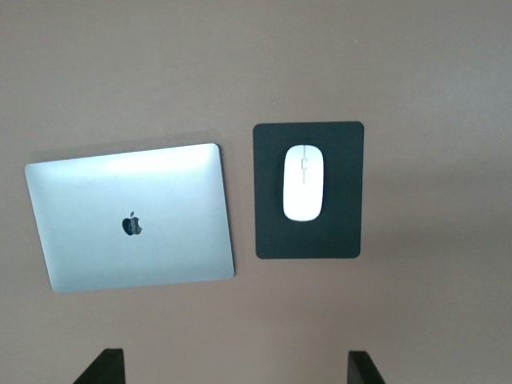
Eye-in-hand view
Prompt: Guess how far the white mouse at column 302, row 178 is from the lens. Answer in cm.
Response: Approximately 55.2 centimetres.

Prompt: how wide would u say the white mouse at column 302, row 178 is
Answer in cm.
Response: Approximately 5.7 centimetres.

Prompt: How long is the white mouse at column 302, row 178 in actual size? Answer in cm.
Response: Approximately 11.1 centimetres.

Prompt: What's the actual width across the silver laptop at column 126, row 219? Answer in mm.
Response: Approximately 209 millimetres.

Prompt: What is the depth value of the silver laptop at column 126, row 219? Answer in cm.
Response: Approximately 59.1 centimetres.

